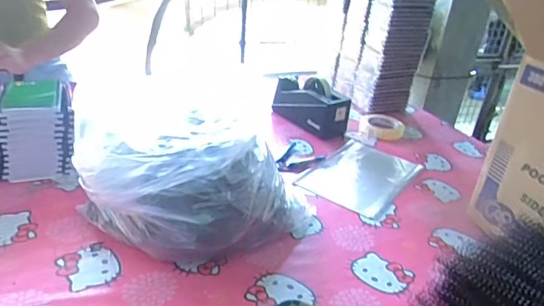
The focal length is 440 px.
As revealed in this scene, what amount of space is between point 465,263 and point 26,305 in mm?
563

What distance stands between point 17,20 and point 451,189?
113.9 centimetres

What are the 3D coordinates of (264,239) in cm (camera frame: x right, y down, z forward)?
(-1.1, 12.8, 65.5)

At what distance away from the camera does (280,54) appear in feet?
6.799

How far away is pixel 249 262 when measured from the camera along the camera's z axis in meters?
0.639

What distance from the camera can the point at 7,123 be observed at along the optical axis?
71.2cm

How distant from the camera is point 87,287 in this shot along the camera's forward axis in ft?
1.860

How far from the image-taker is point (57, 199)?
2.358 ft

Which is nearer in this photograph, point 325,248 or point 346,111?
point 325,248

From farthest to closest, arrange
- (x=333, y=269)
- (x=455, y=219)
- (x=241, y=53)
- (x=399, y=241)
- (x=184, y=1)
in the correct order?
(x=241, y=53), (x=184, y=1), (x=455, y=219), (x=399, y=241), (x=333, y=269)

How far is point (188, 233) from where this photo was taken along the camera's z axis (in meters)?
0.562

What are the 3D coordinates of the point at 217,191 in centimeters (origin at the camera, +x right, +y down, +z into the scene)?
(-7.2, 5.0, 57.9)

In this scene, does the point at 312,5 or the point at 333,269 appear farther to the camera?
the point at 312,5

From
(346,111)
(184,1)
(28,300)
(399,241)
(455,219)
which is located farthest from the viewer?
(184,1)

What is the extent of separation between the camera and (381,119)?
1171mm

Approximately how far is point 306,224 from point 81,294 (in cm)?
34.4

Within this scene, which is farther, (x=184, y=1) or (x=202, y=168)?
(x=184, y=1)

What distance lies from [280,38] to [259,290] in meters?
1.691

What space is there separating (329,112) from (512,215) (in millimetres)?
452

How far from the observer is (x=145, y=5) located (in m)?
1.793

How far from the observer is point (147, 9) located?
1.799 metres

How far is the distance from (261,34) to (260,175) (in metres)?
1.586

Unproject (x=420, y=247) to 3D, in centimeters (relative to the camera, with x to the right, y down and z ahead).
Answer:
(23.4, 14.9, 69.6)
